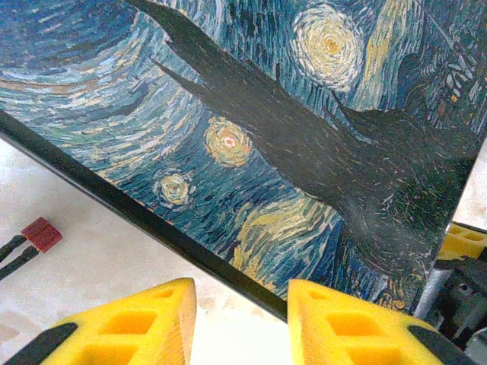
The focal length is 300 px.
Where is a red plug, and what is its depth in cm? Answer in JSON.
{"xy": [39, 232], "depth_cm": 13.5}
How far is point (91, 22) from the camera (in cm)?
7.8
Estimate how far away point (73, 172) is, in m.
0.075
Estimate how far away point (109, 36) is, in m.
0.079
